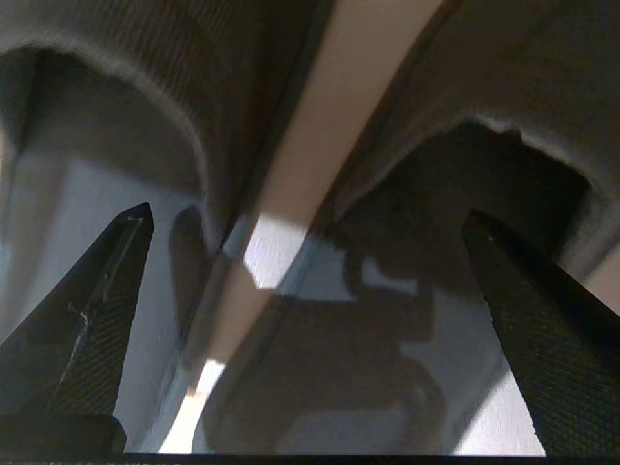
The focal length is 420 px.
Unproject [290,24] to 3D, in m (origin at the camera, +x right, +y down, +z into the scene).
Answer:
(-0.007, -0.069, 0.138)

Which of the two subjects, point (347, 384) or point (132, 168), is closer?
point (132, 168)

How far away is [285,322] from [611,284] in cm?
12.5

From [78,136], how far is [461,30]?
0.13 m

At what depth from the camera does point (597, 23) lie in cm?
13.0

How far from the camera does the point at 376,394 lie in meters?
0.16

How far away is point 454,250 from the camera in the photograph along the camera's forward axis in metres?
0.15

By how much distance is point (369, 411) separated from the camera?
15.7 centimetres

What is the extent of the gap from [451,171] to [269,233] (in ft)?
0.22

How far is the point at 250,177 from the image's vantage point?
14.9 centimetres

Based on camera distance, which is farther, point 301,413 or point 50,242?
point 301,413

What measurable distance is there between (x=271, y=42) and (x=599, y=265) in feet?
0.44

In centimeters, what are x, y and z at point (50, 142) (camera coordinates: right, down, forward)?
(-8.5, -3.0, 13.0)

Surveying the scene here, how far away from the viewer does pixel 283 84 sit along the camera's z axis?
0.473ft

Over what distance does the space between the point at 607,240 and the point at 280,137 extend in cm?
11.4

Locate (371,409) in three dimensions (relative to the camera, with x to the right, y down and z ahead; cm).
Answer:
(2.2, 6.6, 15.7)

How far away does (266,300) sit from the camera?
5.98 inches

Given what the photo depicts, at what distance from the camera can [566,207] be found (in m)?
0.14

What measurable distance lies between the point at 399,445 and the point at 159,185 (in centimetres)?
13.0

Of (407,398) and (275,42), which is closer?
(275,42)

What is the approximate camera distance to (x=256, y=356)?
6.00 inches
